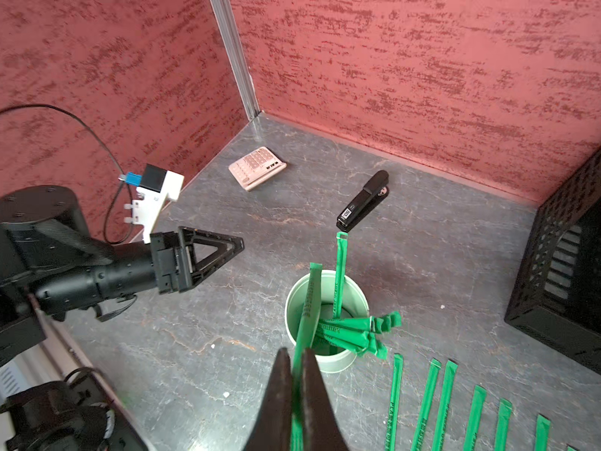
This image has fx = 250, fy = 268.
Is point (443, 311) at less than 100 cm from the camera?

Yes

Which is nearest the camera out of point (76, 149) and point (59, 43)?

Point (59, 43)

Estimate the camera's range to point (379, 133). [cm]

~65.5 cm

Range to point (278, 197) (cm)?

~63.2 cm

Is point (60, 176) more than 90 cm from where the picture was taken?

No

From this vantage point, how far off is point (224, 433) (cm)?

~40.2 cm

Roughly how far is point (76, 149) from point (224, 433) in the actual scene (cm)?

~56.8 cm

